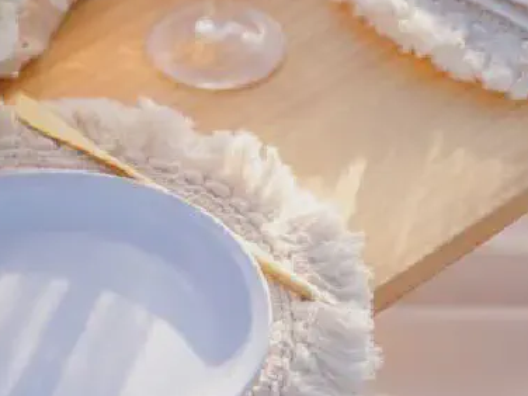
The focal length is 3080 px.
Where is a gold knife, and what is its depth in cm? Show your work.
Pixel: (115, 163)
Edge pixels: (10, 100), (323, 302)
Size in the image = sqrt((323 - 10)^2 + (302 - 100)^2) = 373 px
True size ≈ 19.9 cm
Depth = focal length * true size / size in the image = 3080 * 19.9 / 373 = 164.3 cm
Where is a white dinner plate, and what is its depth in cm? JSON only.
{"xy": [49, 322], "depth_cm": 152.9}
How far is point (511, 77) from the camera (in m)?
1.676
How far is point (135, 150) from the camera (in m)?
1.638
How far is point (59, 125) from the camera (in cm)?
165.6
